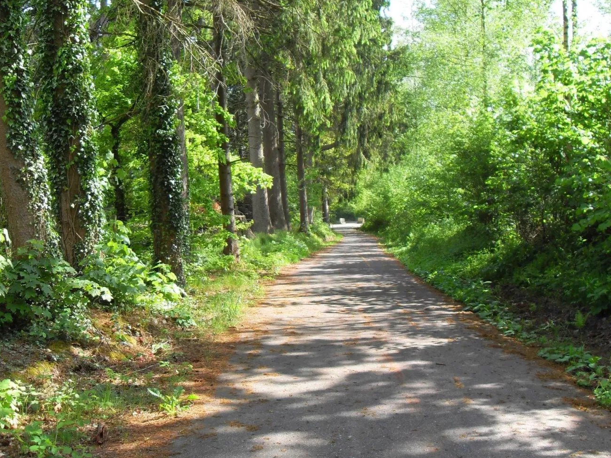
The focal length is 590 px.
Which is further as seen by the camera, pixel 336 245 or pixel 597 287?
pixel 336 245

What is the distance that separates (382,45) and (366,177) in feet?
103

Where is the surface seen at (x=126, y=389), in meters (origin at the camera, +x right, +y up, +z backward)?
(-1.91, -1.72, -6.45)

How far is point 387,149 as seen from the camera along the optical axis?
108ft

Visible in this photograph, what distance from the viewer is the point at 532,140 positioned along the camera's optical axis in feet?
40.2

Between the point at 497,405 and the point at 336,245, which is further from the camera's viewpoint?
the point at 336,245

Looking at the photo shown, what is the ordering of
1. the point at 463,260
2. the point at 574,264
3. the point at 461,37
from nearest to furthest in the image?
the point at 574,264, the point at 463,260, the point at 461,37

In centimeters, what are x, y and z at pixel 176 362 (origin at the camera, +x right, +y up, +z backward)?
(-167, -174, -784)

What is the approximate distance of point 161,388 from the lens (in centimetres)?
665

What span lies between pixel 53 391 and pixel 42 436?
128cm

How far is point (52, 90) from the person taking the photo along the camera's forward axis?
8.80 meters

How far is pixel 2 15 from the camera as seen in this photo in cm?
773

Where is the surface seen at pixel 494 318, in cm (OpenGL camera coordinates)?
(330, -156, -1024)

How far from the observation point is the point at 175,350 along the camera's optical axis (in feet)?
27.4

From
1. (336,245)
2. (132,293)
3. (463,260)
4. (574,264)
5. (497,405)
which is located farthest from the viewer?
(336,245)

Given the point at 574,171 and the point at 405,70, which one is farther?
the point at 405,70

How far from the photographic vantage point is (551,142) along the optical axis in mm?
11427

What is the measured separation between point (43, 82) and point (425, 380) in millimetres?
6862

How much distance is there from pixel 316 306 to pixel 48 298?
5.76 meters

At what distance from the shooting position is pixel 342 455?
4.62 m

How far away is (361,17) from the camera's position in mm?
15391

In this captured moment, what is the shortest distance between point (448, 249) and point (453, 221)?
15.8 ft

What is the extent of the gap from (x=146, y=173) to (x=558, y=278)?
9866 mm
